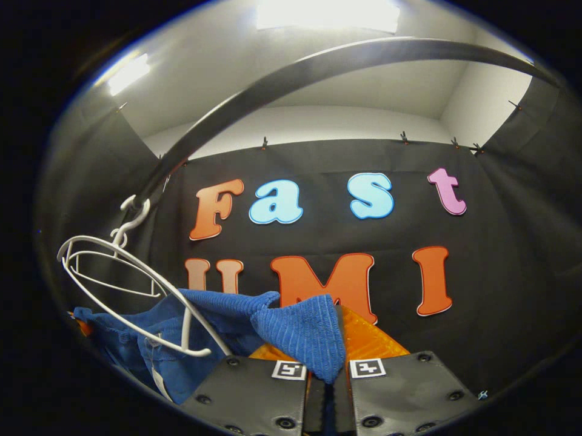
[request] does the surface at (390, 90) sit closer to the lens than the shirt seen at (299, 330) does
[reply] no
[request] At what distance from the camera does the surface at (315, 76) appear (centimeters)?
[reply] 8.2 centimeters
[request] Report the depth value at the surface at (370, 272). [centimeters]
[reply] 61.3 centimeters
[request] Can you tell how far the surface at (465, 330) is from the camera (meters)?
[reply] 0.379 meters
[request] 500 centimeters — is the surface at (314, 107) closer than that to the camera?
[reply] yes
